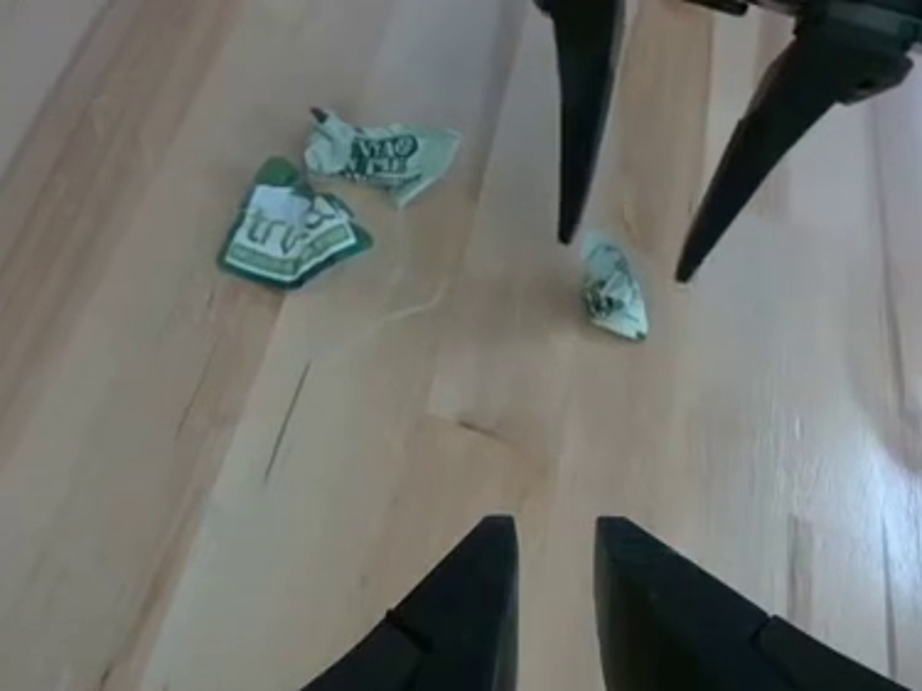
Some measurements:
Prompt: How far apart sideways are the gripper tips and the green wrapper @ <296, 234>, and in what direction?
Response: I'd say 6.6 cm left.

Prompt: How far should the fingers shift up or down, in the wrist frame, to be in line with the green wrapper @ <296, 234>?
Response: It's 2.7 cm up.

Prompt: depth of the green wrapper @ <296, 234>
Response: 21.8 cm or so.

